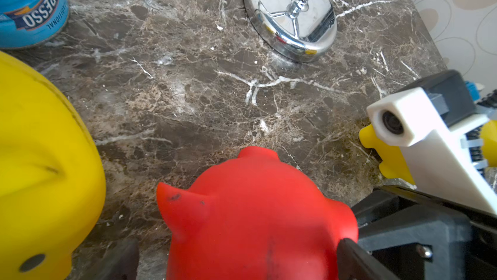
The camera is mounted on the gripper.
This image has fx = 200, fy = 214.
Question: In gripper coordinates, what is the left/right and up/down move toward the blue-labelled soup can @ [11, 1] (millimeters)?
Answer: 145 mm left and 104 mm up

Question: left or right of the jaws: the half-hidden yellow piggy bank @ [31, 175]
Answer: left

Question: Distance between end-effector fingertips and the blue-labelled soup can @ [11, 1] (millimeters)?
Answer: about 200 mm

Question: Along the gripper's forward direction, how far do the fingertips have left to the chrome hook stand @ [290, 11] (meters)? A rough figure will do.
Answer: about 0.24 m

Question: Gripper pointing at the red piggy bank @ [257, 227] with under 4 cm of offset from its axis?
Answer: yes

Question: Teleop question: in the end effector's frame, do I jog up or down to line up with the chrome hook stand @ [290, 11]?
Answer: up

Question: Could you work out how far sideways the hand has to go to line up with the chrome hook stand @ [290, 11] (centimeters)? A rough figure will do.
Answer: 7 cm right

